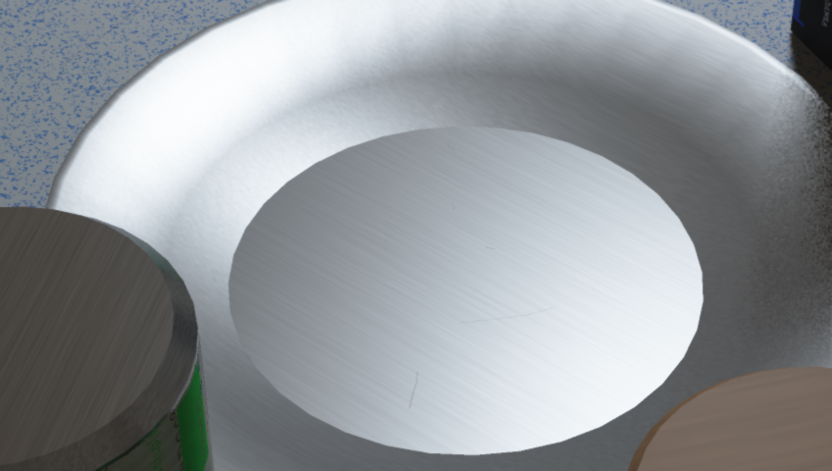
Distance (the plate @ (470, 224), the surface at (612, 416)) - 7.5 centimetres.
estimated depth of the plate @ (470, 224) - 56.9 centimetres.
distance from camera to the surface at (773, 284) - 54.1 centimetres.
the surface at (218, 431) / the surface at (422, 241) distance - 8.9 centimetres.
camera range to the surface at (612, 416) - 51.8 centimetres.
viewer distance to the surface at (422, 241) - 56.4 centimetres.
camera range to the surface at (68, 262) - 40.5 centimetres.
